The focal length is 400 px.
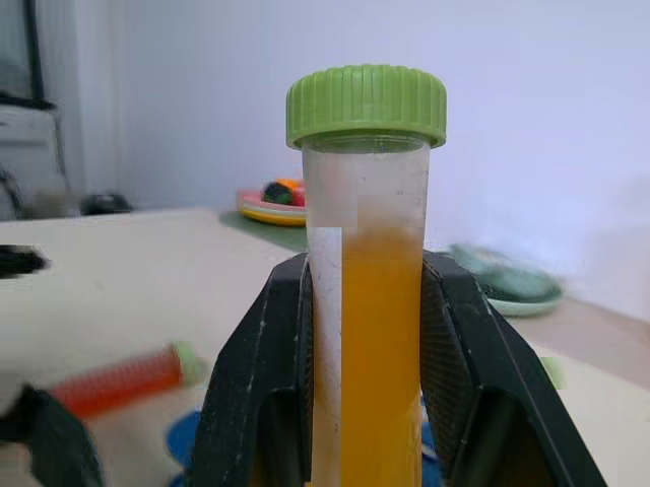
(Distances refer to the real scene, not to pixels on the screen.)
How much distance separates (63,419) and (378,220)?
0.183m

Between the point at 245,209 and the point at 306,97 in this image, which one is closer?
the point at 306,97

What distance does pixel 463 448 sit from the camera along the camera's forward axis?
62 millimetres

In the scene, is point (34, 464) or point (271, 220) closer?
point (34, 464)

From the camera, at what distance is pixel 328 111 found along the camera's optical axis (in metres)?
0.070

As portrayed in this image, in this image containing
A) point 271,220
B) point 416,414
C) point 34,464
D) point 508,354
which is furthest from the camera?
point 271,220

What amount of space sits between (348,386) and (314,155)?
46 millimetres

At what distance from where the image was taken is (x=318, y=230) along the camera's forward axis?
0.078m

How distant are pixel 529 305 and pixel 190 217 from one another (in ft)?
1.973

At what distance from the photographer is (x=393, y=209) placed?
0.241ft

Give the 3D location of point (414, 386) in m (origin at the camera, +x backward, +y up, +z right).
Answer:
(-0.084, -0.030, 0.020)

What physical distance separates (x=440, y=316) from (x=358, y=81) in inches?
1.70

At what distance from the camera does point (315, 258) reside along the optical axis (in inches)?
3.13

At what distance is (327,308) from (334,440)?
1.13 inches

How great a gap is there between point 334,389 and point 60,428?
152mm

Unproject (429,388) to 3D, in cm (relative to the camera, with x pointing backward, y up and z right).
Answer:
(-7.7, -2.8, 2.1)

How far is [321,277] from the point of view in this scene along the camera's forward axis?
7.8 centimetres

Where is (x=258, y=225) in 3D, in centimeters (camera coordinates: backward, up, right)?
(-76.3, 3.4, -12.0)

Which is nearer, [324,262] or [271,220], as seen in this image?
[324,262]

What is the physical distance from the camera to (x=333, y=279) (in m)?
0.077

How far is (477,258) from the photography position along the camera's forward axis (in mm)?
486

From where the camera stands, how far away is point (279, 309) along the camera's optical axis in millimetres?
70

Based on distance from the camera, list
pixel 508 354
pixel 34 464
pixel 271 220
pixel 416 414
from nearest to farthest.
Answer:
pixel 508 354 < pixel 416 414 < pixel 34 464 < pixel 271 220
